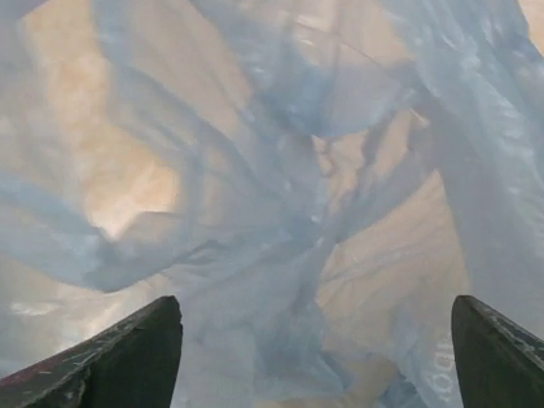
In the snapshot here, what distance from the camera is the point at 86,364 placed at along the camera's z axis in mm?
98

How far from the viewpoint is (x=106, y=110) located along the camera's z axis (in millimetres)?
516

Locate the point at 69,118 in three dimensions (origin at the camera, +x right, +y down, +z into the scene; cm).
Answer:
(-17.9, -7.6, 52.4)

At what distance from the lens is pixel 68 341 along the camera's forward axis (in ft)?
1.280

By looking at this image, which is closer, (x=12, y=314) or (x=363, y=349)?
(x=363, y=349)

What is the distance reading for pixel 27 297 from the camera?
1.366 feet

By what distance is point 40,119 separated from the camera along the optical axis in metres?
0.526

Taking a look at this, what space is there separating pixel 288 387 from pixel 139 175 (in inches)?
8.66

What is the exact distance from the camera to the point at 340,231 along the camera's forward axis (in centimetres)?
33.8

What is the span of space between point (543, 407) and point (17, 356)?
386 mm

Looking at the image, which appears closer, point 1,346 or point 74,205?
point 1,346

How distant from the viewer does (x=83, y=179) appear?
1.559ft

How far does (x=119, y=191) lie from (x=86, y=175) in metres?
0.040

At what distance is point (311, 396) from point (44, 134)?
1.113ft

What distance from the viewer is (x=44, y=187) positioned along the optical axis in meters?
0.469

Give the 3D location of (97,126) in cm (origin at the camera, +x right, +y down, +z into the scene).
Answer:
(-14.9, -6.7, 50.7)

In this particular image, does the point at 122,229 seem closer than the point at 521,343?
No

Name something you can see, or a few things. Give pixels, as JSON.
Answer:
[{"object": "crumpled film", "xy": [301, 175]}]
